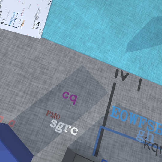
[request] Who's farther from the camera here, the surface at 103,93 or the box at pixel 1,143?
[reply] The surface at 103,93.
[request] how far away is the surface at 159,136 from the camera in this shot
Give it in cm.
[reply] 27.9 centimetres.
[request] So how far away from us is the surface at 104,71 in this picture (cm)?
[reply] 29.2 centimetres.
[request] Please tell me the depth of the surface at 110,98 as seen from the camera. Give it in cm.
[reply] 27.9 centimetres.
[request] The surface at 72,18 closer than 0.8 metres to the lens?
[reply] Yes.
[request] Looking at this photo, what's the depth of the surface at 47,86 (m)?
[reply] 0.261 metres.
